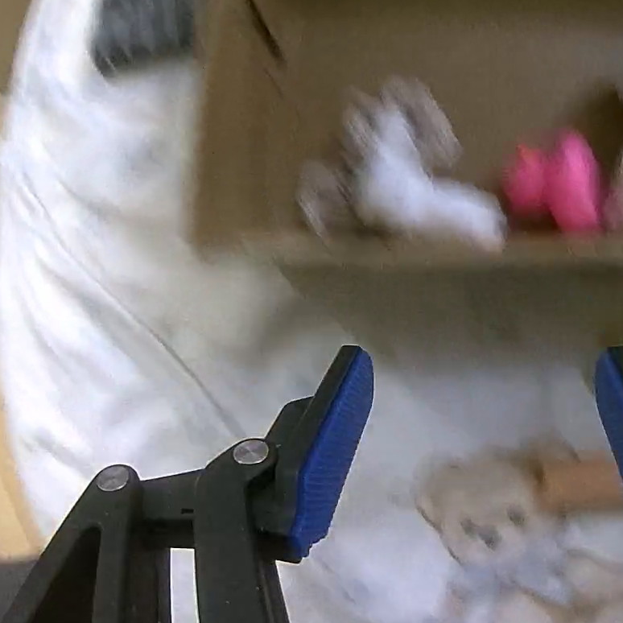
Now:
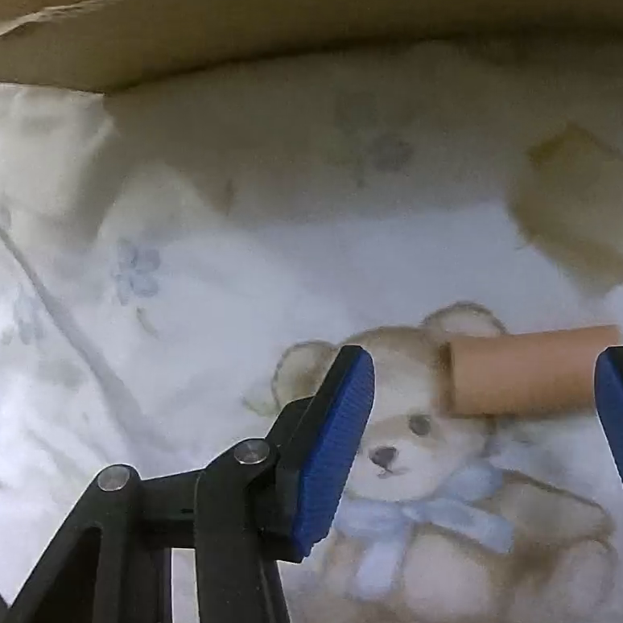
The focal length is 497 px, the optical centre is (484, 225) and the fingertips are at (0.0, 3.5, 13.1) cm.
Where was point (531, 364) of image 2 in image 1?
[592, 477]
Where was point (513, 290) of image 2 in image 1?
[584, 429]
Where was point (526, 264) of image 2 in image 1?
[593, 411]
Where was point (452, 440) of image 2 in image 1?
[537, 528]
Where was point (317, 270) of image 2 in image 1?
[451, 407]
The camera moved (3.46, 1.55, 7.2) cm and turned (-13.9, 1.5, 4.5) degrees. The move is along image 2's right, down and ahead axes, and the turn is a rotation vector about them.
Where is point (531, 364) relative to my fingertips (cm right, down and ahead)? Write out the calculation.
Match in image 1: (592, 477)
Lens distortion: too large to triangulate
Depth by eye ~ 13.7 cm
Right of the camera ~ 1.3 cm
Down from the camera ~ 4.0 cm
Offset = (right, down, depth) - fingertips = (1.3, 4.0, 13.7) - (0.0, 3.5, 13.1) = (1.3, 0.5, 0.6) cm
Between the fingers? yes
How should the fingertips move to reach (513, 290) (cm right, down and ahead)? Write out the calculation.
Match in image 1: (584, 429)
Lens distortion: too large to triangulate
Depth by eye ~ 15.0 cm
Right of the camera = (x - centre x) * depth / focal length = (513 - 484) * 15.0 / 497 = 0.9 cm
Down from the camera = (y - centre y) * depth / focal length = (290 - 225) * 15.0 / 497 = 2.0 cm
Offset = (right, down, depth) - fingertips = (0.9, 2.0, 15.0) - (0.0, 3.5, 13.1) = (0.9, -1.5, 1.9) cm
Between the fingers? no
